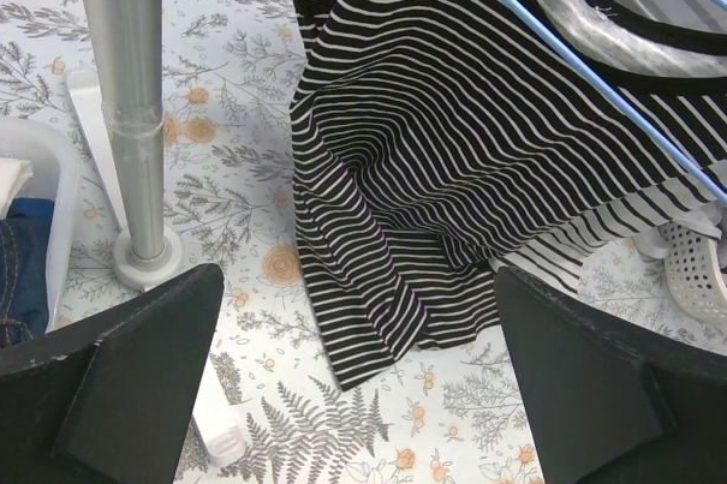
Distance from the fingertips to the black-and-white striped garment @ (456,149): 23.6cm.
